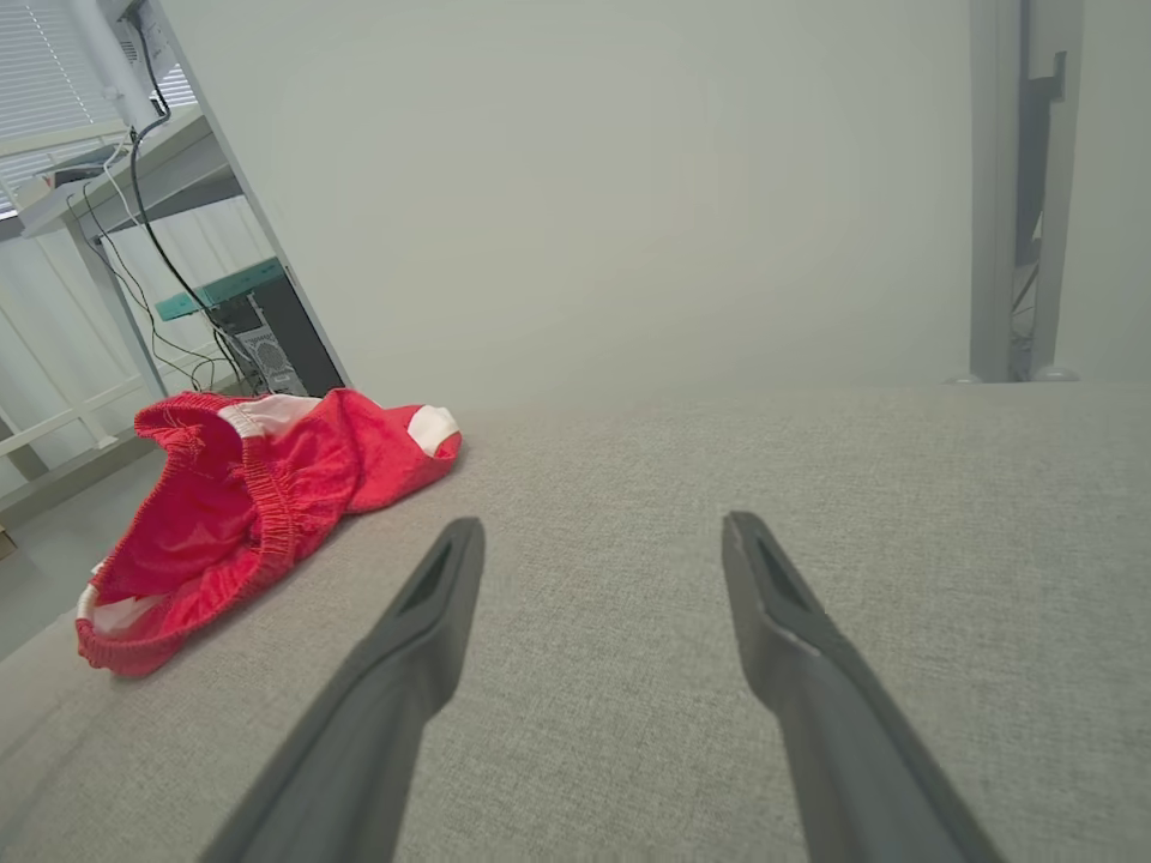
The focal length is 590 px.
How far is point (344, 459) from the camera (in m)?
0.377
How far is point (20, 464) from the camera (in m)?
1.854
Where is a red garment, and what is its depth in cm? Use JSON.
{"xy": [283, 459], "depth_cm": 36.9}
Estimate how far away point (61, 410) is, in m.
1.910
